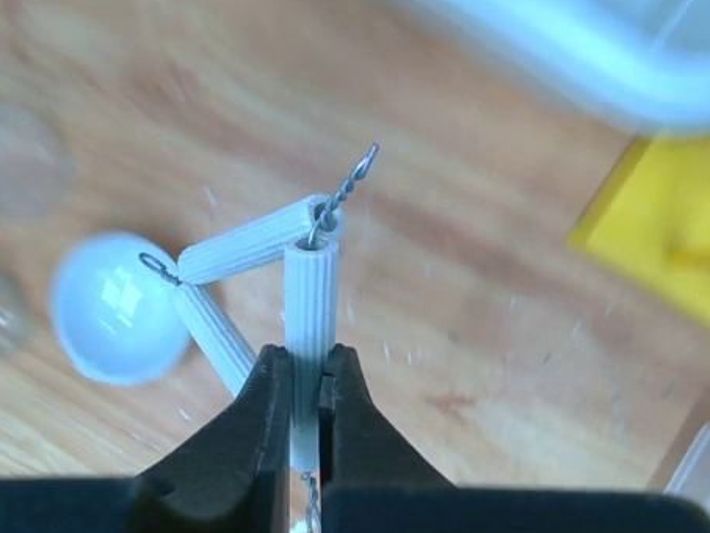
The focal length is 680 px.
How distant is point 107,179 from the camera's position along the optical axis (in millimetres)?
316

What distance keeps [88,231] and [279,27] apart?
0.429 ft

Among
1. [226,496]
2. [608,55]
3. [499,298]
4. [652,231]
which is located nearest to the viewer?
[226,496]

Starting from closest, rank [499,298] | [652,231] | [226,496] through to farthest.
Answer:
[226,496] < [652,231] < [499,298]

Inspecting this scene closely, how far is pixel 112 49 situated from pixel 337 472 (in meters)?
0.289

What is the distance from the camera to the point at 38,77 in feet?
1.044

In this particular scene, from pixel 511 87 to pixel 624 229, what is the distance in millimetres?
78

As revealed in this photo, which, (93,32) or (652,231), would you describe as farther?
(93,32)

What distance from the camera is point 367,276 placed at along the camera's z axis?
30.4 centimetres

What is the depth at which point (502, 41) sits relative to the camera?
0.155 m

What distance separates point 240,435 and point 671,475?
26.1 centimetres

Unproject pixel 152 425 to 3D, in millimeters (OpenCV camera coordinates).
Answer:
(-96, 76, 318)

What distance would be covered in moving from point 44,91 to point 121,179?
0.187 feet

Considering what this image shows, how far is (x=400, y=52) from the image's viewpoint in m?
0.299

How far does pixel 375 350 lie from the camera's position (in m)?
0.305

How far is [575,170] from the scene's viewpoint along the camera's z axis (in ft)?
0.961

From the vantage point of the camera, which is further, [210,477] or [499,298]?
[499,298]

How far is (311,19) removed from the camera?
30.3cm

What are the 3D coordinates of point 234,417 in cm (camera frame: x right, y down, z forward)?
(-1.8, 2.2, 9.9)

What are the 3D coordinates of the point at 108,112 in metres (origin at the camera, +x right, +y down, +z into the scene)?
(-0.116, -0.073, 0.315)

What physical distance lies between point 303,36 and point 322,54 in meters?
0.012

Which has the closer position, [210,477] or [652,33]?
[210,477]

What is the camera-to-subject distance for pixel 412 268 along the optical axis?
30.2 centimetres
